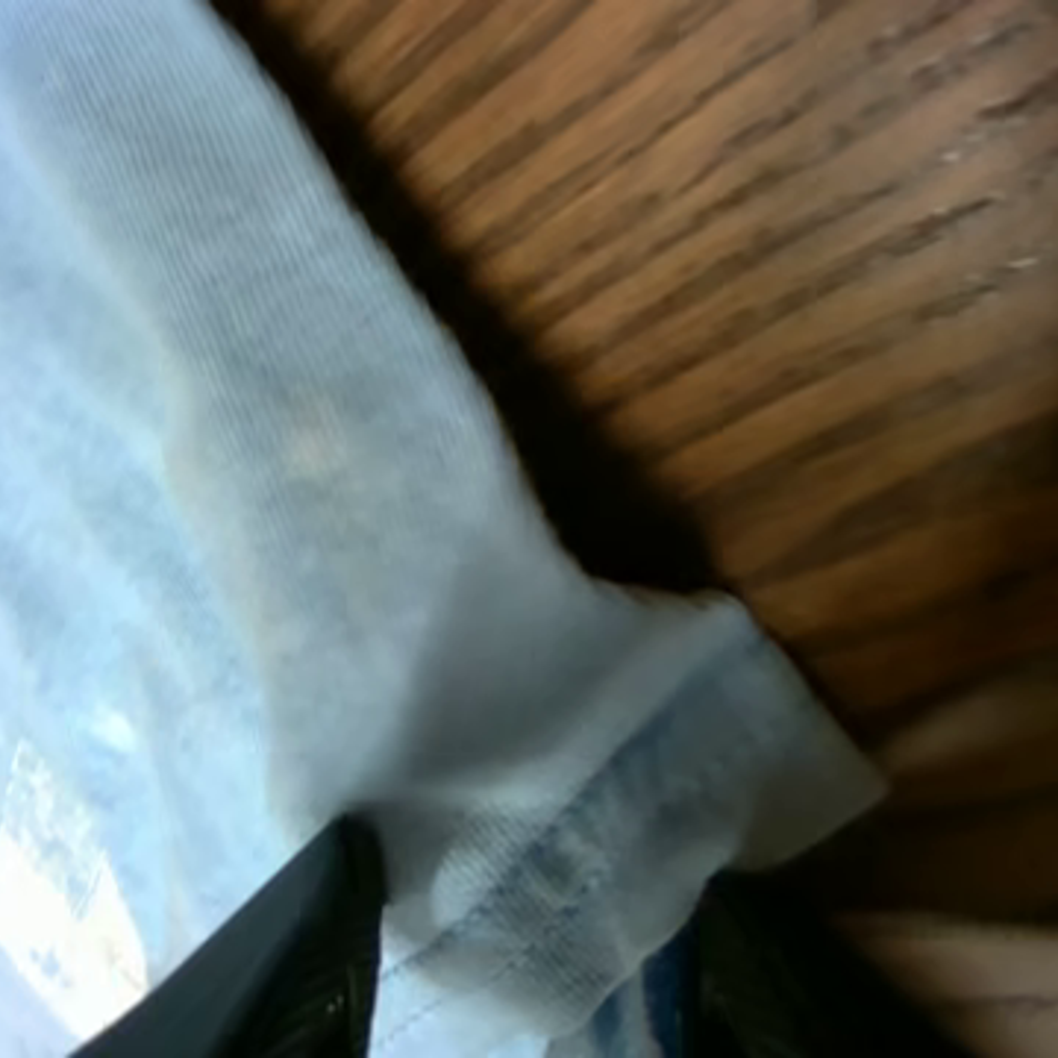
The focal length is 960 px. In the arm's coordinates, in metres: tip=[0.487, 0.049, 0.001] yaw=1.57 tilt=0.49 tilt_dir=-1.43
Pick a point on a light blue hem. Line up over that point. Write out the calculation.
Light blue hem: pixel (565, 850)
Going straight down, the gripper lands at: (524, 874)
Error right in the picture ≈ 0.005 m
Error up in the picture ≈ 0.006 m
Picture right, in the arm's axes = (cos(yaw), sin(yaw)) = (cos(1.57), sin(1.57)) = (0.001, 1.000)
Picture up, in the arm's axes = (-sin(yaw), cos(yaw)) = (-1.000, 0.001)
Move = error right · picture right + error up · picture up = 0.005 · (0.001, 1.000) + 0.006 · (-1.000, 0.001) = (-0.006, 0.005) m
Goal = tip + move = (0.487, 0.049) + (-0.006, 0.005) = (0.481, 0.054) m
Length of the move = √((-0.006)² + 0.005²) = 0.008 m
Already lined up (within 0.02 m)? 0.008 < 0.02, so yes
